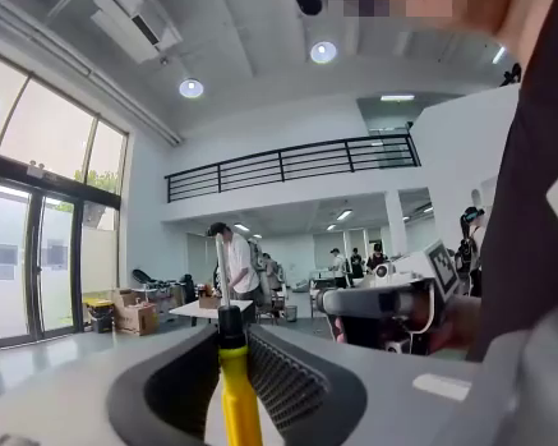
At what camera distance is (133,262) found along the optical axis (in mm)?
3175

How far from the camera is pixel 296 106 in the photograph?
177.51 inches

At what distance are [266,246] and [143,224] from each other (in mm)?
4960

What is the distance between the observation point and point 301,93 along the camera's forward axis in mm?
4475

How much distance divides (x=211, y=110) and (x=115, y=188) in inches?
130.31

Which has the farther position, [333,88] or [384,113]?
[384,113]

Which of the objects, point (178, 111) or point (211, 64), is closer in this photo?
point (211, 64)

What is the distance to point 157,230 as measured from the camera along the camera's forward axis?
4.07m

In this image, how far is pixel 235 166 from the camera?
14.406 ft

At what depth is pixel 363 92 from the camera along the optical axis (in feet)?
14.27

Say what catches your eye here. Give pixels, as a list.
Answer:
- screwdriver [239,410]

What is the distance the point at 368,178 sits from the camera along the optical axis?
151.48 inches

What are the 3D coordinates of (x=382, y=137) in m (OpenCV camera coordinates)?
(2.376, -1.886, 4.088)

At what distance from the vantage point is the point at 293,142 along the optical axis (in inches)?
171.99

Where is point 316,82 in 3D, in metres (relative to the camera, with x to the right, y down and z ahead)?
(1.102, -3.571, 4.443)

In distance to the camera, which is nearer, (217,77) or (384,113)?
(217,77)

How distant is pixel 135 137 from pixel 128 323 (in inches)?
163.72

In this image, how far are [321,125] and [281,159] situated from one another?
50.70 inches
